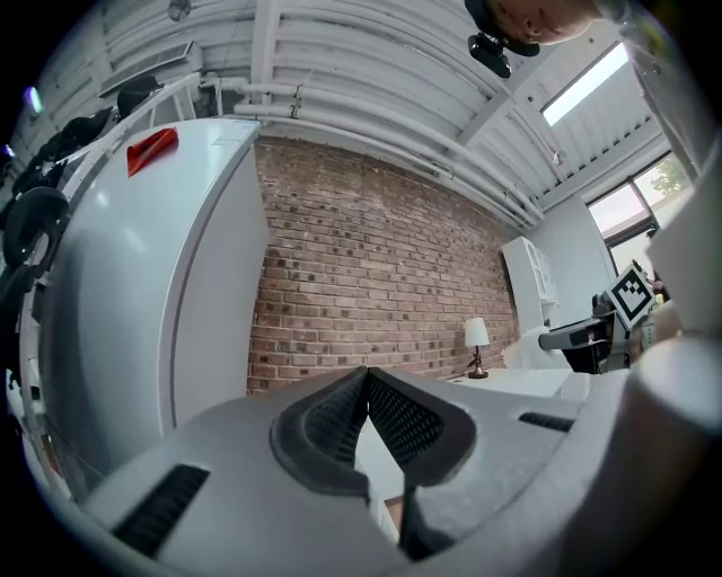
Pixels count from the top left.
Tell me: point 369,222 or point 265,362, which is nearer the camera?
point 265,362
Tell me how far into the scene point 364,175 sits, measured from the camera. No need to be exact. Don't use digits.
one hundred eighteen centimetres
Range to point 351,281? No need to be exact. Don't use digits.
ninety-one centimetres
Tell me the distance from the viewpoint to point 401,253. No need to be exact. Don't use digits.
one hundred seven centimetres
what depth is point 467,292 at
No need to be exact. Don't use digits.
one hundred nineteen centimetres
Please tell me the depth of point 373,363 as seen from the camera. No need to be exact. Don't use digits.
eighty-two centimetres
